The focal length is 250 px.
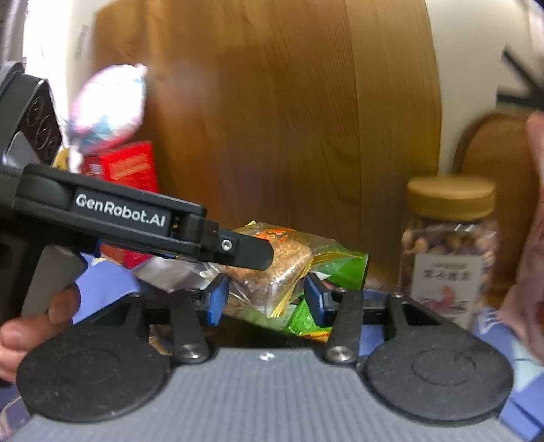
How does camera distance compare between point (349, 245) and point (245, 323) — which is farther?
point (349, 245)

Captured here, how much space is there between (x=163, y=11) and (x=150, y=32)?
0.05 m

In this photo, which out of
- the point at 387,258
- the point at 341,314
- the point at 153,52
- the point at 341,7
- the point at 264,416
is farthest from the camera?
the point at 153,52

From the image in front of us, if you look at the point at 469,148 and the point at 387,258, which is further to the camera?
the point at 387,258

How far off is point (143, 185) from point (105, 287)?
17.5 centimetres

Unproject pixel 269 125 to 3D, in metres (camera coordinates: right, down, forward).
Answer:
(0.007, -0.113, 0.297)

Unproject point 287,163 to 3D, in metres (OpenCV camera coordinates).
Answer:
(0.029, -0.068, 0.309)

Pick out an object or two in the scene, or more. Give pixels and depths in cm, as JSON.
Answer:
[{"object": "nut jar", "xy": [451, 252], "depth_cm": 16.1}]

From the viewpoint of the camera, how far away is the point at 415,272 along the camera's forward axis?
0.611 feet

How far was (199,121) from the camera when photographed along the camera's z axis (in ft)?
1.14

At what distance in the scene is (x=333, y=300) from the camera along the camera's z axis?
0.10 meters

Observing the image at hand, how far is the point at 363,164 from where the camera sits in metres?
0.26

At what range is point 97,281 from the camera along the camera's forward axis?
32.9 cm

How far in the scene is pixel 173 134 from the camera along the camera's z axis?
386mm

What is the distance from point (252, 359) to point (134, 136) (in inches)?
18.67

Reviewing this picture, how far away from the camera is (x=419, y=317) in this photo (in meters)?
0.07

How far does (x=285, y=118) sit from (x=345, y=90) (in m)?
0.08

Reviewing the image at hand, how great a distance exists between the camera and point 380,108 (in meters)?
0.22
